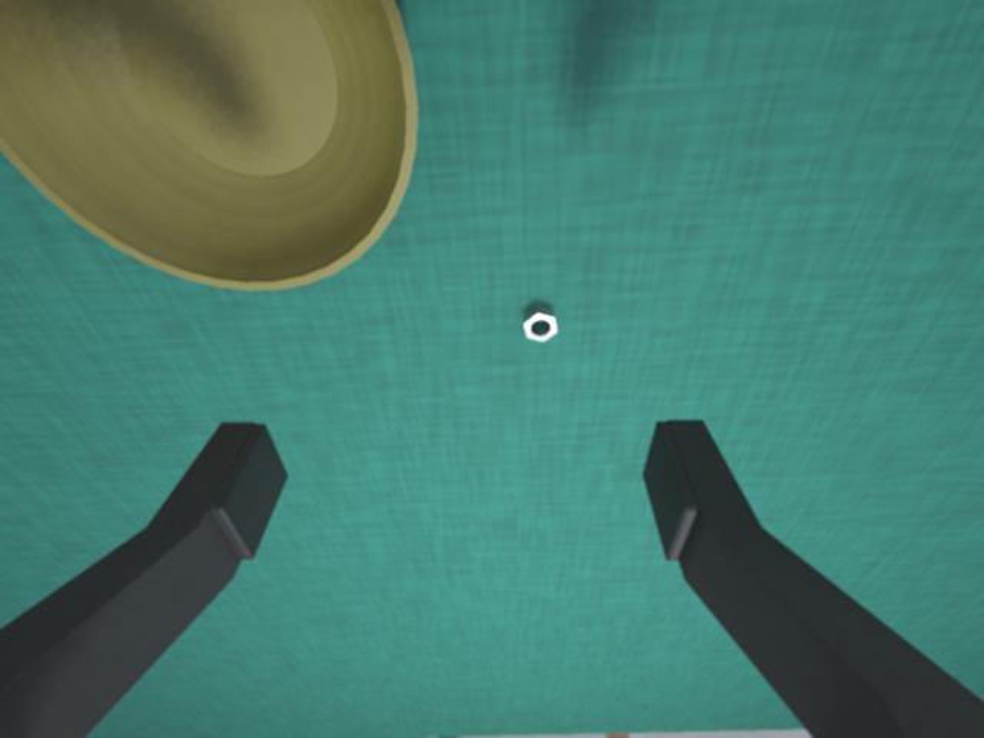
[request] What's the left-right separation from the fingertips to the point at 0,212? A rough figure will do. Don't use digits.
[reply] seventeen centimetres to the left
[request] What distance separates the nut from the camera? A rough figure will do. Don't use digits.
[reply] twenty-one centimetres
[request] Tell me the along-axis distance from the gripper's tips to the bowl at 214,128. A rough figure will do. Don't use digits.
[reply] ten centimetres
